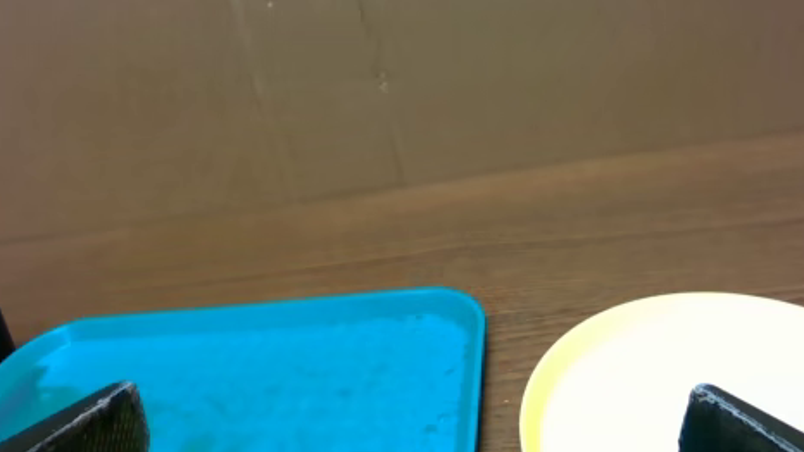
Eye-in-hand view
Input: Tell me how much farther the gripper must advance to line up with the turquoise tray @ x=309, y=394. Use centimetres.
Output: Roughly 21.4 cm.
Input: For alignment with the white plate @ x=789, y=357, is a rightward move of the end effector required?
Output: Yep.
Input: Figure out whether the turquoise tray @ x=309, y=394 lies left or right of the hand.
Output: Left.
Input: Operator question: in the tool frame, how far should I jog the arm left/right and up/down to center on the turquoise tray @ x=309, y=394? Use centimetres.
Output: Left: 6.8 cm / down: 19.5 cm.
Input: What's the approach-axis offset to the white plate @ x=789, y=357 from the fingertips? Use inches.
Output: Roughly 6.4 in.
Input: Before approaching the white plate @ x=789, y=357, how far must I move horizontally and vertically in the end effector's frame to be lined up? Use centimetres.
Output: Right: 19.8 cm / down: 12.2 cm.
